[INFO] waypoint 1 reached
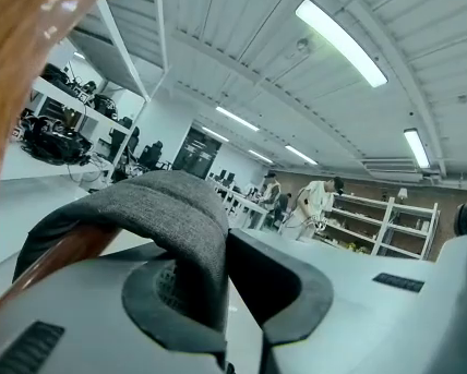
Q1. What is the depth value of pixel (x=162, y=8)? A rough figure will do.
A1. approx. 2 ft

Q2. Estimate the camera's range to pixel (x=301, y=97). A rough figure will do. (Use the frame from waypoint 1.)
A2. approx. 8 ft

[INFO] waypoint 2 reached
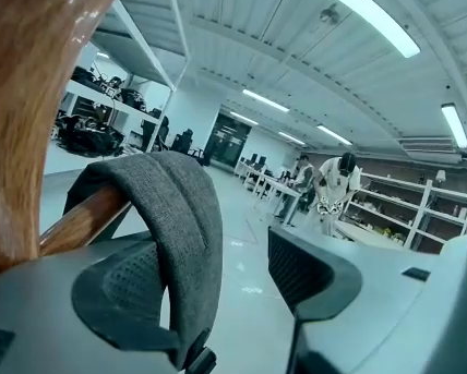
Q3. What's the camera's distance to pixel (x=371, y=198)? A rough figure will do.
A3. approx. 13 ft

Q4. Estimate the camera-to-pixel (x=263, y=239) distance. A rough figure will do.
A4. approx. 9 ft

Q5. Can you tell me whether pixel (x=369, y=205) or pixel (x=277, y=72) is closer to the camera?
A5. pixel (x=277, y=72)

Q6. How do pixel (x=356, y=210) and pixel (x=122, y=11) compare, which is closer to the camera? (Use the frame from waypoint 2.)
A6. pixel (x=122, y=11)

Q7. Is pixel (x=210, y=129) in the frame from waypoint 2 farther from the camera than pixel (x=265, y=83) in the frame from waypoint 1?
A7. yes

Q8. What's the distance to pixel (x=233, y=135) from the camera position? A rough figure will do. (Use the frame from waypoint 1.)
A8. approx. 15 ft

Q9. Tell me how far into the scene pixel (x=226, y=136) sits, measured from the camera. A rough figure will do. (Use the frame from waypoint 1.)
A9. approx. 15 ft

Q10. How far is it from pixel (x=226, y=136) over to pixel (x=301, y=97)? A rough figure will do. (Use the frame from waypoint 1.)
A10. approx. 9 ft

